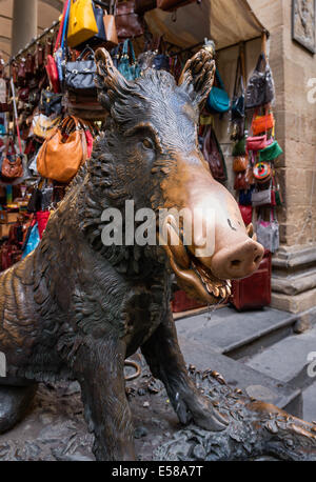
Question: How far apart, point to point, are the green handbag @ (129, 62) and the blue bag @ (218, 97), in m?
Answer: Roughly 0.911 m.

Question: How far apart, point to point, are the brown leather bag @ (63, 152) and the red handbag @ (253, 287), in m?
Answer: Roughly 1.616 m.

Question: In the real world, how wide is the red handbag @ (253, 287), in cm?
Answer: Roughly 29.4 cm.

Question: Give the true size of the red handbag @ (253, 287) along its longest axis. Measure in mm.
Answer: Roughly 467 mm.

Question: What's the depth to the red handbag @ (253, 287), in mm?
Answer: Roughly 3364 mm.

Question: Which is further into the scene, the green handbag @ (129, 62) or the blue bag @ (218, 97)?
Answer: The blue bag.

